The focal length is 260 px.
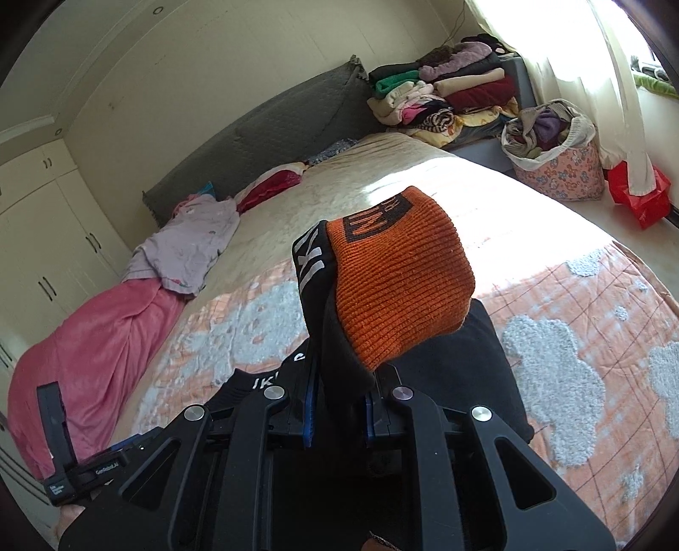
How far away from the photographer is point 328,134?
1.698 metres

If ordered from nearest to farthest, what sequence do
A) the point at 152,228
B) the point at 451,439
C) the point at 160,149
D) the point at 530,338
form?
the point at 451,439, the point at 530,338, the point at 160,149, the point at 152,228

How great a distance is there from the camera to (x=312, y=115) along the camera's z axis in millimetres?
1638

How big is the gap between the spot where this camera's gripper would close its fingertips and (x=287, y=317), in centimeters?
34.8

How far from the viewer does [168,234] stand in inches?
37.01

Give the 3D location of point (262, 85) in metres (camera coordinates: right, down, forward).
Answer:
(-0.611, -1.566, 1.626)

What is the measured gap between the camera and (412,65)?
1.173 m

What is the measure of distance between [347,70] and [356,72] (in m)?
0.076

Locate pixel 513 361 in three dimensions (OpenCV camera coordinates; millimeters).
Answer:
(179, 85, 212)

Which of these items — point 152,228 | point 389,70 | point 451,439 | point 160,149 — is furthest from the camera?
point 152,228

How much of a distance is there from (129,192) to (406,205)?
291.5 centimetres

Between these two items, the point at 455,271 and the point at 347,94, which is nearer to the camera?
the point at 455,271

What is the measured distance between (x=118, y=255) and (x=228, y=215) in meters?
1.888

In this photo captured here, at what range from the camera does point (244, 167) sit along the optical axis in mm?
1805

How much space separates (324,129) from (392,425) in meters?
1.975

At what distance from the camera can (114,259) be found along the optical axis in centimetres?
204.2

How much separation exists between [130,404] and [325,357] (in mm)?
778

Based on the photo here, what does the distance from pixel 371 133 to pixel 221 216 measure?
119.9 cm

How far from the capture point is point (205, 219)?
135.5 centimetres

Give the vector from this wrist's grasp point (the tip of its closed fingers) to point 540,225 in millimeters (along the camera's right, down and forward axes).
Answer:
(328, -122, 193)

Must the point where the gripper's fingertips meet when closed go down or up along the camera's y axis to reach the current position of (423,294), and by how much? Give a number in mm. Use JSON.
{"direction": "up", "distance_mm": 31}

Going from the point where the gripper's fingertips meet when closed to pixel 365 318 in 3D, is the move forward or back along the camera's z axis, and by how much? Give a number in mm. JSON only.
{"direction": "back", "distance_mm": 51}

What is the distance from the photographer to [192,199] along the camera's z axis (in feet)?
5.111

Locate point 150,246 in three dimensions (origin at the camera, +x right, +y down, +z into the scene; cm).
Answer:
(-73.9, -12.6, 83.6)

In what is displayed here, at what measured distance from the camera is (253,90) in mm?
1639

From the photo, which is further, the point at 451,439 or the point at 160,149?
the point at 160,149

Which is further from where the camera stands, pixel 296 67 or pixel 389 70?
pixel 296 67
